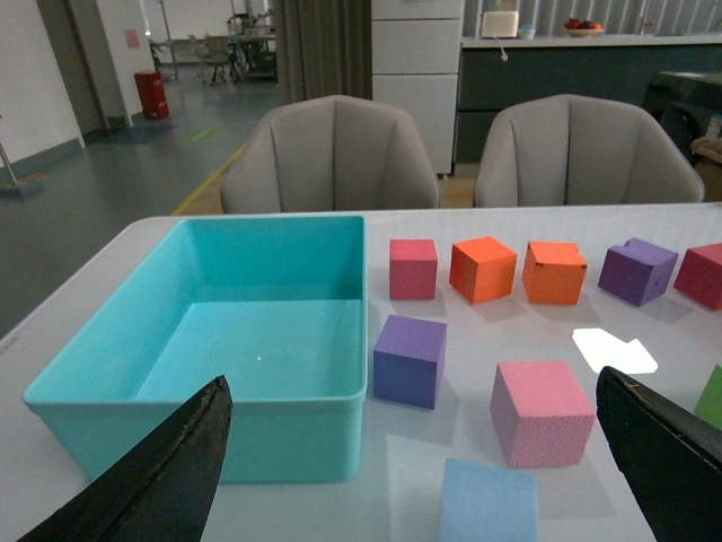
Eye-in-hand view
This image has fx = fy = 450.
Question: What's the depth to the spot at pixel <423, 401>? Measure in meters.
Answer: 0.412

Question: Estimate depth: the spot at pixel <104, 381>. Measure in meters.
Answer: 0.388

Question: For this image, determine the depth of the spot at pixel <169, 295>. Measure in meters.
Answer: 0.516

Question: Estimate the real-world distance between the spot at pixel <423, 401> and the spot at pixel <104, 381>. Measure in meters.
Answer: 0.282

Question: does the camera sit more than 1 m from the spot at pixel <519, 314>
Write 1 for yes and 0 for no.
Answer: 0

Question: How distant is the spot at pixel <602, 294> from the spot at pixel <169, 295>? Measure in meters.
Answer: 0.541

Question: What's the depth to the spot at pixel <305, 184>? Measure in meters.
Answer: 1.032

